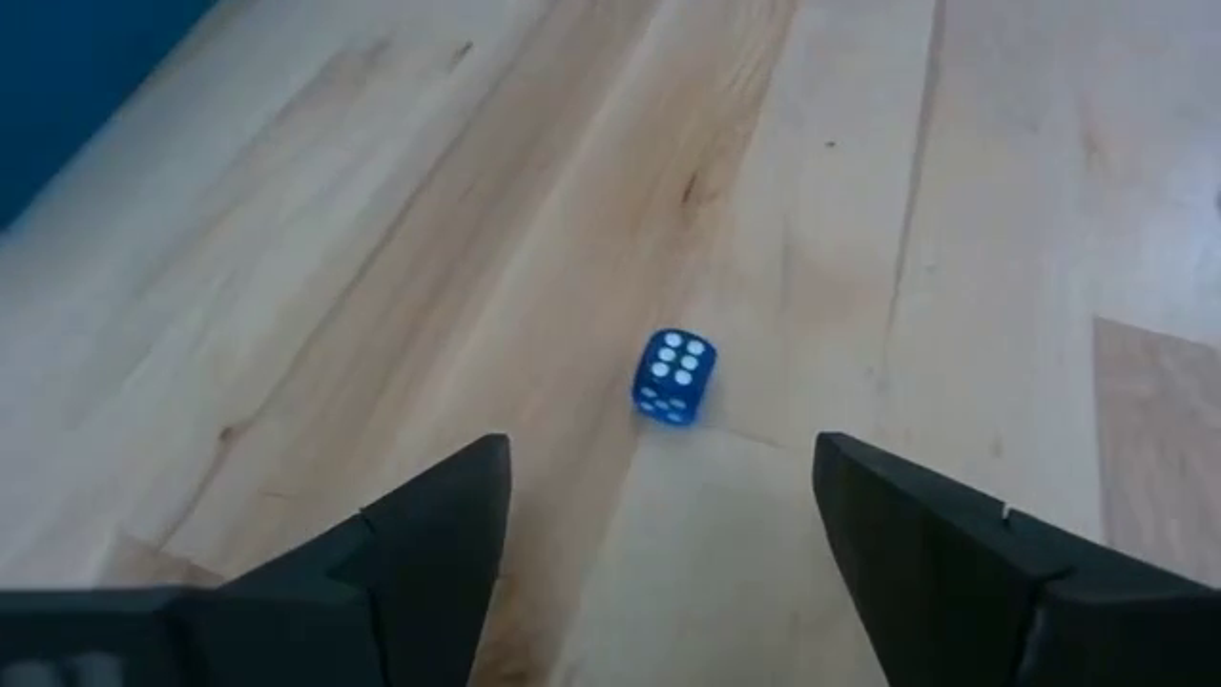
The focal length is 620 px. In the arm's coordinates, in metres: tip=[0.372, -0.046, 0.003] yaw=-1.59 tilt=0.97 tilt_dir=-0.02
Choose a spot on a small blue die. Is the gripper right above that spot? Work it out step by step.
Small blue die: at (672, 374)
Going straight down, the gripper lands at: (668, 483)
Gap right in the image ≈ 0.001 m
Gap up in the image ≈ 0.017 m
Image right, in the arm's axes = (cos(yaw), sin(yaw)) = (cos(-1.59), sin(-1.59)) = (-0.019, -1.000)
Image up, in the arm's axes = (-sin(yaw), cos(yaw)) = (1.000, -0.019)
Move = gap right × image right + gap up × image up = 0.001 × (-0.019, -1.000) + 0.017 × (1.000, -0.019) = (0.017, -0.001) m
New position = tip + move = (0.372, -0.046) + (0.017, -0.001) = (0.389, -0.047) m
Length of the move = √(0.017² + (-0.001)²) = 0.017 m
Lined up (within 0.02 m)? 0.017 < 0.02, so yes
